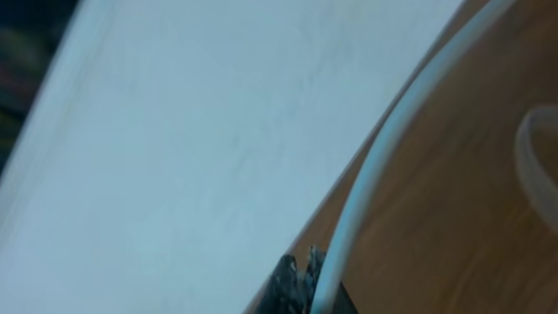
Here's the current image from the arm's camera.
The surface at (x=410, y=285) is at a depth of 36.8 cm.
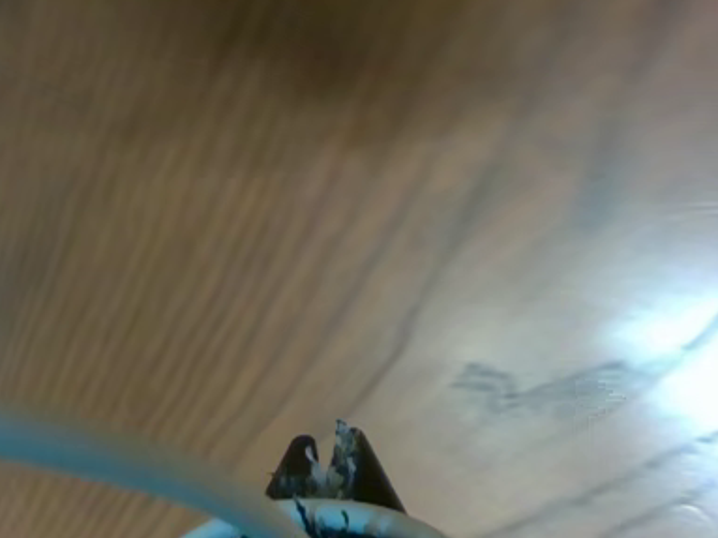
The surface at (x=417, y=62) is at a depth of 13.3 cm.
